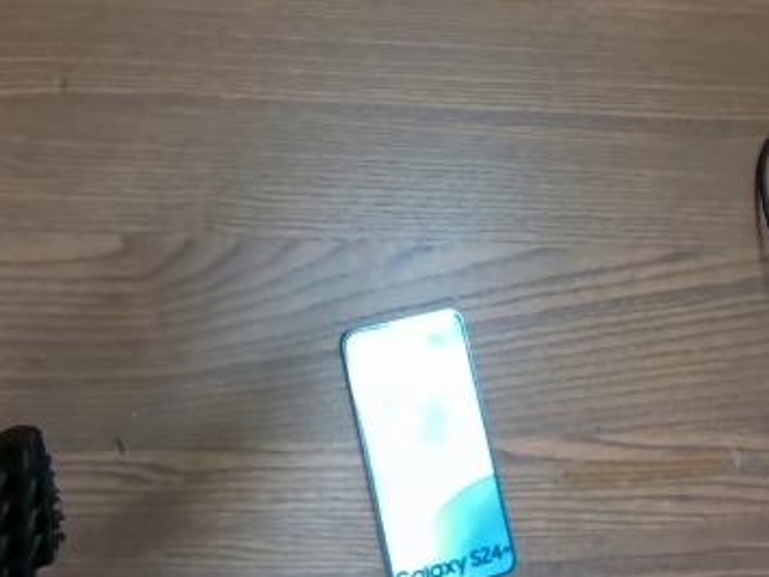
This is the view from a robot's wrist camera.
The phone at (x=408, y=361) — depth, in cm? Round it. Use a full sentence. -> The z-distance from the camera to the phone at (x=408, y=361) is 43 centimeters.
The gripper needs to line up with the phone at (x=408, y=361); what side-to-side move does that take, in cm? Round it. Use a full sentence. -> Lining my fingers up with the phone at (x=408, y=361) takes a sideways move of 1 centimeter to the right.
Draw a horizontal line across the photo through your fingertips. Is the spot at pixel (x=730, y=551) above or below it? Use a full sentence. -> In the photo, the spot at pixel (x=730, y=551) is below the fingertips.
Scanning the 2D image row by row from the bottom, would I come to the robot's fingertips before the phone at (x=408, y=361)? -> Yes.
